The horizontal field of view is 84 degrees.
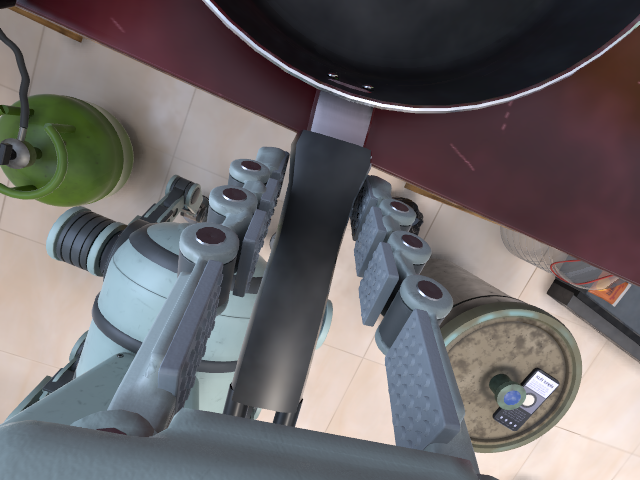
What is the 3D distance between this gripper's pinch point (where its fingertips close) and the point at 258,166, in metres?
0.031

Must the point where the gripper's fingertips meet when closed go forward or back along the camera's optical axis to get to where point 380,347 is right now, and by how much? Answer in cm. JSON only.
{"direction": "back", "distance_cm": 4.1}

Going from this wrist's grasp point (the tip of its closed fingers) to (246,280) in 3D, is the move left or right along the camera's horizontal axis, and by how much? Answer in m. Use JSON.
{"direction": "left", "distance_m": 0.021}

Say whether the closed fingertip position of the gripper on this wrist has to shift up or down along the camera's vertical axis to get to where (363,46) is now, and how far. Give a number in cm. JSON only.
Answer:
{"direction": "up", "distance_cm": 8.1}

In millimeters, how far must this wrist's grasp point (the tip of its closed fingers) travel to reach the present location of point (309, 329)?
53

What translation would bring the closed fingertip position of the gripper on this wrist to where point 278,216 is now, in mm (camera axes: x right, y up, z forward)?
(-127, 57, 942)

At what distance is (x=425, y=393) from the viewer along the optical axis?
0.077 meters

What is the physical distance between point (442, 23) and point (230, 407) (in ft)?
0.676

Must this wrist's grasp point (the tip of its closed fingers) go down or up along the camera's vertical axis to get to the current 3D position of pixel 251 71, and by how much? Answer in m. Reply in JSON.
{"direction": "up", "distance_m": 0.071}

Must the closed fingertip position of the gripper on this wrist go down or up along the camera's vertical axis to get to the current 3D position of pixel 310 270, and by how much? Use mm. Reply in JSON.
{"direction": "down", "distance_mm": 27}

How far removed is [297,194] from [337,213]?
0.059 feet

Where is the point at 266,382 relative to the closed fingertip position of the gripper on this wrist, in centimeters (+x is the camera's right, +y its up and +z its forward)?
(-2.2, -7.5, 0.2)

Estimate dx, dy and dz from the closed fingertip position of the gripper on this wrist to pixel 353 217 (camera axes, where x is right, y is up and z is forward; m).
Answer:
(0.016, -0.005, 0.013)

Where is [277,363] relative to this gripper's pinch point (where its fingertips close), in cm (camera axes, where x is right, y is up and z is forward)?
(-1.8, -6.7, 0.1)

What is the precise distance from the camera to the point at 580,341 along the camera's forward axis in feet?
4.181

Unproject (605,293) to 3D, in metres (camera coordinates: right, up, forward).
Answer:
(0.850, -0.159, 1.059)

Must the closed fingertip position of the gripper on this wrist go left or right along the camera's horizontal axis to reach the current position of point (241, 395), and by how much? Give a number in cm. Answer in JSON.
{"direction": "left", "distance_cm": 3.3}

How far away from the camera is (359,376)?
1.254 metres

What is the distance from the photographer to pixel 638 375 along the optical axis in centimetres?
132.8

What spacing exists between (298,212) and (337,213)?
16 mm
